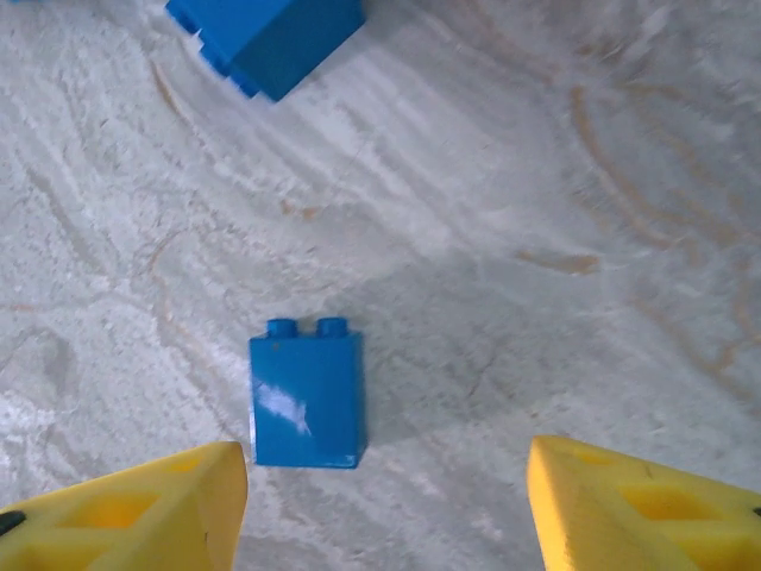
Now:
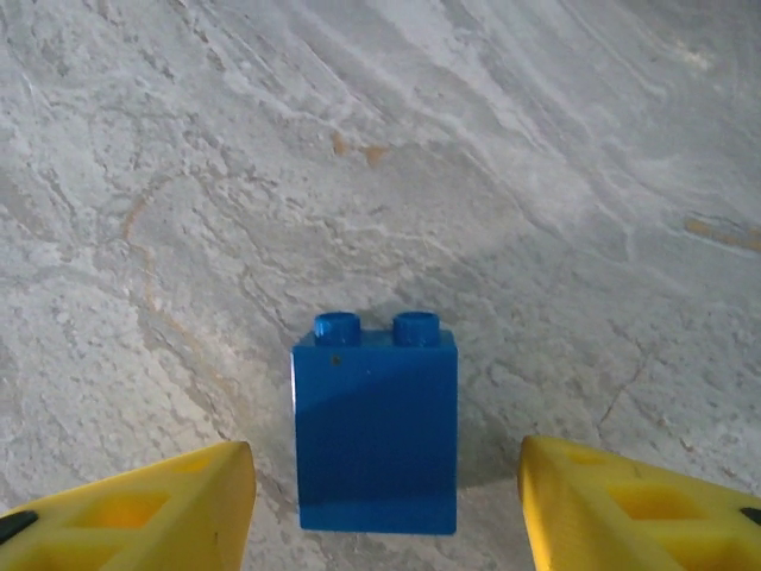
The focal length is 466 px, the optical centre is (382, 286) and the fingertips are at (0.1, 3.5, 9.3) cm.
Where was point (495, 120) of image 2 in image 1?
[385, 189]
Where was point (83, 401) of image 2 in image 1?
[119, 384]
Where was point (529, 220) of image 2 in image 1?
[411, 254]
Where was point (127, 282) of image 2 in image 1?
[151, 301]
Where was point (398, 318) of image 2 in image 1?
[319, 320]
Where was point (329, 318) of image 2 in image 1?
[276, 321]
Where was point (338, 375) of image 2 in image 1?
[278, 358]
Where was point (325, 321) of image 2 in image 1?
[272, 324]
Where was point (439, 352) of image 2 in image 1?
[341, 341]
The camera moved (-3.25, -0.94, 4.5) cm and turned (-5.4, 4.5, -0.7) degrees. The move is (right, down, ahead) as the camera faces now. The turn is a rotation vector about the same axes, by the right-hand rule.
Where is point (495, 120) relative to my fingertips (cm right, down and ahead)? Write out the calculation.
Match in image 1: (385, 189)
Lens distortion: small
Corrected for the turn = (385, 189) rotated by (5.4, -4.5, 0.7) degrees = (349, 142)
Shift in x = 349 − 495 = -146 px
Pixels from centre = 349 − 382 = -33 px
Depth = (focal length × move right − pixels from centre × move ahead) ÷ shift = (466 × (-3.25) − (-33) × 4.5) ÷ (-146) = (-1514.5 − (-148.5)) ÷ (-146) = -1366 ÷ (-146) = 9.4 cm
Right of the camera = (x − centre x) × depth ÷ focal length = (495 − 382) × 9.4 ÷ 466 = 2.3 cm
Down from the camera = (y − centre y) × depth ÷ focal length = (120 − 286) × 9.4 ÷ 466 = -3.3 cm
Offset = (right, down, depth) − fingertips = (2.3, -3.3, 9.4) − (0.1, 3.5, 9.3) = (2.2, -6.8, 0.1) cm
Between the fingers? no
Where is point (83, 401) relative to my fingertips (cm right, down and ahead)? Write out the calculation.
Match in image 1: (119, 384)
Lens distortion: small
Corrected for the turn = (119, 384) rotated by (5.4, -4.5, 0.7) degrees = (72, 339)
Shift in y = 339 − 401 = -62 px
Pixels from centre = 339 − 286 = 53 px
Depth = (focal length × move down − pixels from centre × move ahead) ÷ shift = (466 × (-0.94) − 53 × 4.5) ÷ (-62) = (-438.04 − 238.5) ÷ (-62) = -676.54 ÷ (-62) = 10.9 cm
Right of the camera = (x − centre x) × depth ÷ focal length = (83 − 382) × 10.9 ÷ 466 = -7.0 cm
Down from the camera = (y − centre y) × depth ÷ focal length = (401 − 286) × 10.9 ÷ 466 = 2.7 cm
Offset = (right, down, depth) − fingertips = (-7.0, 2.7, 10.9) − (0.1, 3.5, 9.3) = (-7.1, -0.8, 1.6) cm
Between the fingers? no
